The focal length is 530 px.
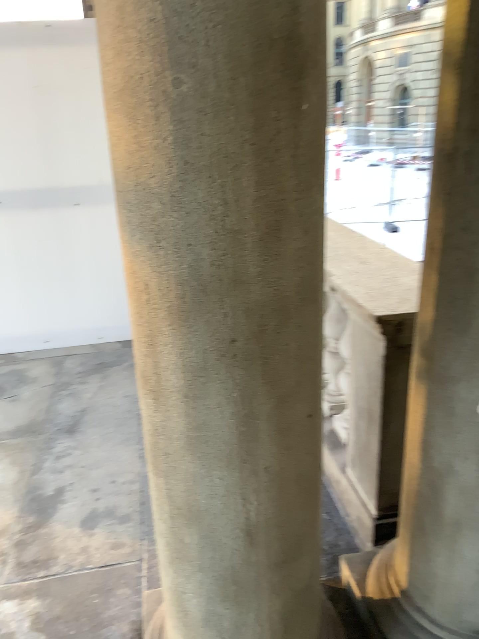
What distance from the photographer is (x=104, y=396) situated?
3.13 metres

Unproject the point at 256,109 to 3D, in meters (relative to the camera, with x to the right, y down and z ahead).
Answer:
(0.03, -0.32, 0.82)

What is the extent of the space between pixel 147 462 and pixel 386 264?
3.76 feet

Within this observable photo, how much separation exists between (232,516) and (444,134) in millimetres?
890

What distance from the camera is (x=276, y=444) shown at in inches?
41.6

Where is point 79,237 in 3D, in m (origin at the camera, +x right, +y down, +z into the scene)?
(-1.09, -0.52, 3.64)

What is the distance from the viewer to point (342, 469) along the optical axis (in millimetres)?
2125

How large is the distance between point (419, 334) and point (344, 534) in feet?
3.37

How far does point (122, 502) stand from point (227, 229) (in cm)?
174

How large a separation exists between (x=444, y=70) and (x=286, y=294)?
559 millimetres

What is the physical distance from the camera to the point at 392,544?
1.59 m

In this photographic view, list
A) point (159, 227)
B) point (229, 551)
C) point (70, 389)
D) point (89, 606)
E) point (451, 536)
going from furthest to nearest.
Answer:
point (70, 389) > point (89, 606) > point (451, 536) > point (229, 551) > point (159, 227)

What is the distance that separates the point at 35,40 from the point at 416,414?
10.3 feet

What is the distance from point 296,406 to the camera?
1062 millimetres

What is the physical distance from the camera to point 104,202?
3609 mm

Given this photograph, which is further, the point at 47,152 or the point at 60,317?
the point at 60,317

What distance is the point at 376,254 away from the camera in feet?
6.56

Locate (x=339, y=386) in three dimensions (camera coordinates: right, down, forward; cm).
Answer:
(44, 32, 229)

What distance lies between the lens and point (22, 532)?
2139mm

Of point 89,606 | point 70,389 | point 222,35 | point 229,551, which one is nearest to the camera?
point 222,35

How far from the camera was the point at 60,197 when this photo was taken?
11.6 feet

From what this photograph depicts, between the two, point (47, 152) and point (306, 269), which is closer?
point (306, 269)

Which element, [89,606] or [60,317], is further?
[60,317]
